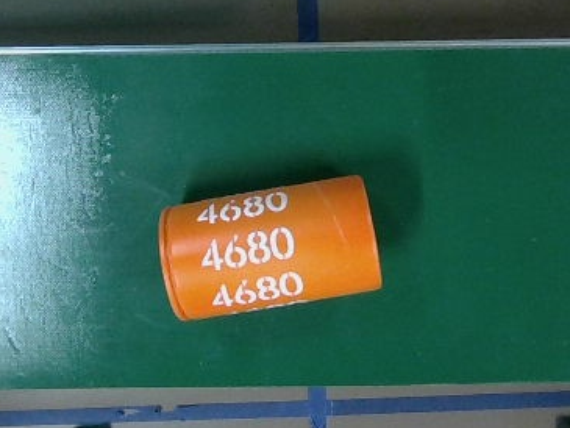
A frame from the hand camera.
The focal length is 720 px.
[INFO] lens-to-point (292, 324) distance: 31.6 centimeters
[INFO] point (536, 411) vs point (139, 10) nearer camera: point (139, 10)
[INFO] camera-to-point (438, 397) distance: 41.1 centimeters
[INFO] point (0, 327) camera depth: 31.7 centimeters
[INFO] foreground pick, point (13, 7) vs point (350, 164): point (350, 164)
